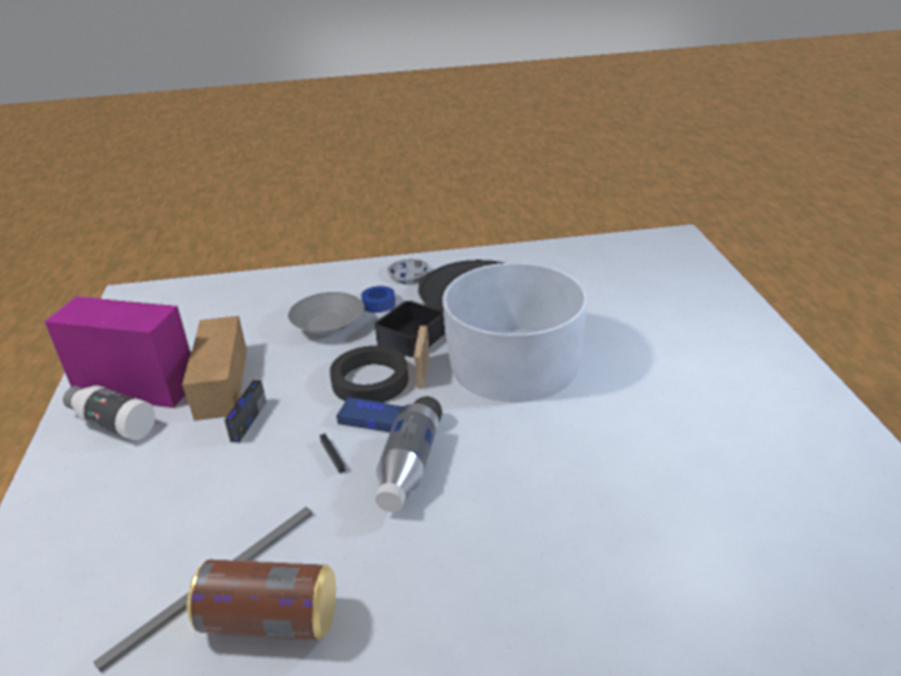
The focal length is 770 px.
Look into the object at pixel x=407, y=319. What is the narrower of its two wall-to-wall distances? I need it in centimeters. about 6.6 cm
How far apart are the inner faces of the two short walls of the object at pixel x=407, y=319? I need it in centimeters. about 7.5 cm
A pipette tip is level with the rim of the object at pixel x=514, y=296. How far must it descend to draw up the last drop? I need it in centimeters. about 10.5 cm
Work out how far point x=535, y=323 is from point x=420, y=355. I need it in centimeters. about 20.9 cm
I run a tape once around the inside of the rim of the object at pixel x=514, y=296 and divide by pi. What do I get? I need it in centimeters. about 18.0 cm
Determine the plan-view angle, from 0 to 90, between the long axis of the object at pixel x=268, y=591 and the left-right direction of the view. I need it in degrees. about 6 deg
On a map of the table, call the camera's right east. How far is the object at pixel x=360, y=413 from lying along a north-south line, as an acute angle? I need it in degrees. about 71 deg
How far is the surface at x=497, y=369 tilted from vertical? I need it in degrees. about 3 deg
